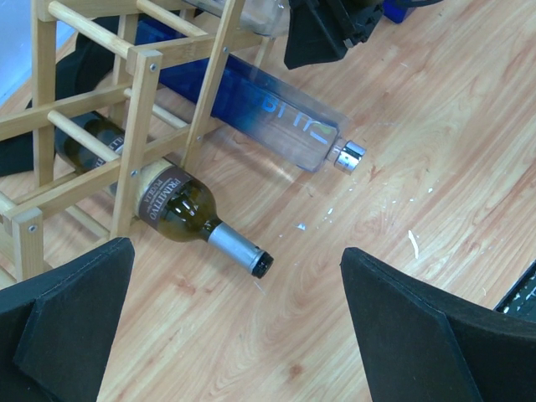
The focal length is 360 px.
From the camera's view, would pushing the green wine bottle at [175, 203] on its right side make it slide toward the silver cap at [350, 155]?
no
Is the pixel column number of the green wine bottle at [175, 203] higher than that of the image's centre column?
no
